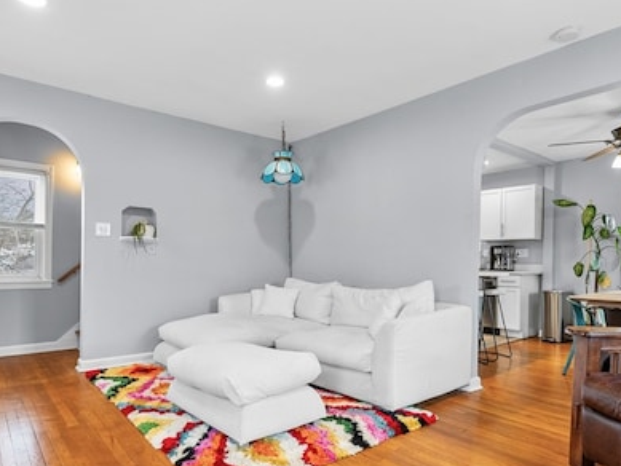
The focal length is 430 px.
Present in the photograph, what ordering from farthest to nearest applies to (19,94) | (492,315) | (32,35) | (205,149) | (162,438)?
1. (492,315)
2. (205,149)
3. (19,94)
4. (32,35)
5. (162,438)

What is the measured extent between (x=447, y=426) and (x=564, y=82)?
8.31ft

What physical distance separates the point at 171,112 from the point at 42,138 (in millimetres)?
1595

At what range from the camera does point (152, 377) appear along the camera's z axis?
11.7 ft

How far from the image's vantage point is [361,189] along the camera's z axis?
15.5 ft

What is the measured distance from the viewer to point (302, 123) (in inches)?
195

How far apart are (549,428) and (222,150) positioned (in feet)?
13.1

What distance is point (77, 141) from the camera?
389 centimetres

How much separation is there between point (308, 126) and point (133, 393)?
133 inches

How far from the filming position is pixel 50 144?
478 cm

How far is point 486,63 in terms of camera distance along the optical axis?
11.6 feet

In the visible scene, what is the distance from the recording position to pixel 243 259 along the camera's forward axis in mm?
5072

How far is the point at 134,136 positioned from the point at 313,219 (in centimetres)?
220

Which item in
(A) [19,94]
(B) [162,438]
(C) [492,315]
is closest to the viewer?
(B) [162,438]

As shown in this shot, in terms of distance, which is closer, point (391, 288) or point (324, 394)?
point (324, 394)

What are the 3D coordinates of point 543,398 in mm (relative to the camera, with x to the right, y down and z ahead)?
(1791, 1295, 3399)

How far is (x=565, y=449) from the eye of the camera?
2.47m

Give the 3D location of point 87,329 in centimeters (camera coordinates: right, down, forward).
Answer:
(-211, 91, 385)

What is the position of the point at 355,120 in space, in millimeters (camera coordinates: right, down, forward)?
(459, -1203, 4865)

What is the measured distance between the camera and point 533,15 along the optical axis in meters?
2.90

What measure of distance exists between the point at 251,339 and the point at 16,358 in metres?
2.72

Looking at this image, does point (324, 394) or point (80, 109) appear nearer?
point (324, 394)

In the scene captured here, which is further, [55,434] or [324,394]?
[324,394]
